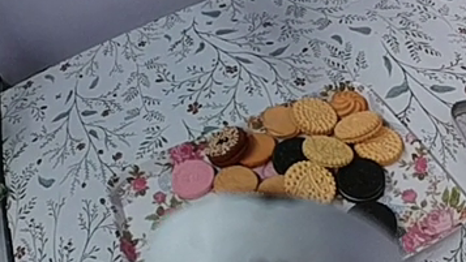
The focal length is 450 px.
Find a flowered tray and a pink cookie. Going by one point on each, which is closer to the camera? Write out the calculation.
Flowered tray: pixel (428, 203), depth: about 38.7 cm
Pink cookie: pixel (193, 174), depth: about 43.0 cm
Compare the depths: 38.7 < 43.0
Answer: flowered tray
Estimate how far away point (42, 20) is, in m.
0.623
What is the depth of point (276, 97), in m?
0.503
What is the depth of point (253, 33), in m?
0.594
